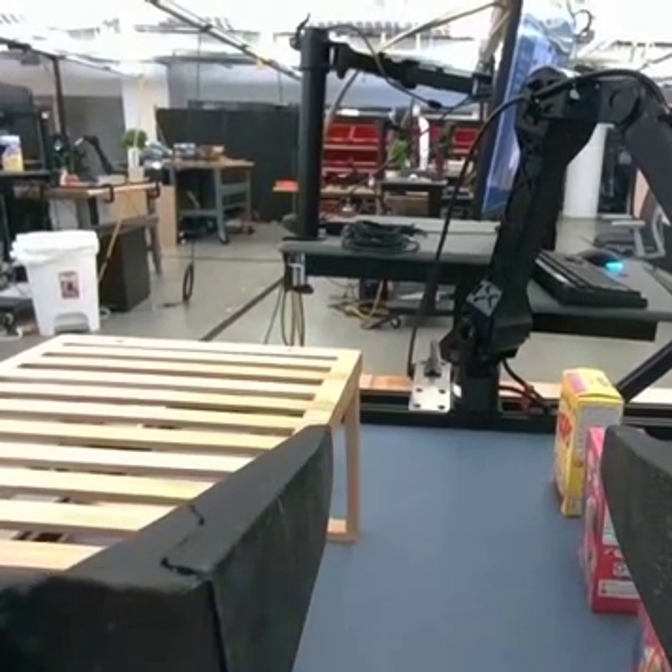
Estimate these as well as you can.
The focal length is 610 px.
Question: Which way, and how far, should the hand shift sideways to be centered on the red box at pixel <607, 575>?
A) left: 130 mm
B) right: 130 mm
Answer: B) right: 130 mm

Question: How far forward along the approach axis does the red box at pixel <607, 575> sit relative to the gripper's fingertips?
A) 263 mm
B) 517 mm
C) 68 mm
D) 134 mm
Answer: A) 263 mm

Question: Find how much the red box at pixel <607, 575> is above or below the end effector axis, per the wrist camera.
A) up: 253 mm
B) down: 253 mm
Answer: B) down: 253 mm

